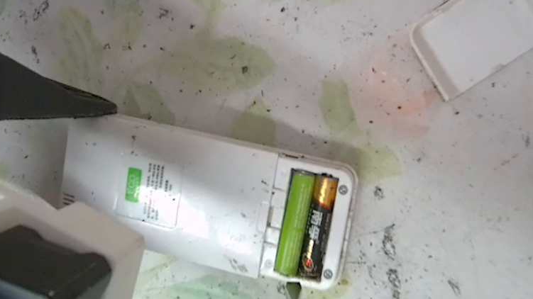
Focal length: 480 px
> Is the white battery cover at x=485, y=30 or the white remote control at x=201, y=193 bigger in real life?
1) the white battery cover 2) the white remote control
2)
> Take the white battery cover at x=485, y=30 as the reference point: in the frame, is the white remote control at x=201, y=193 up or down from it?
1) down 2) up
1)
> To reach the white remote control at x=201, y=193, does the white battery cover at x=485, y=30 need to go left or right, judging by the image?
1) left 2) right
1)
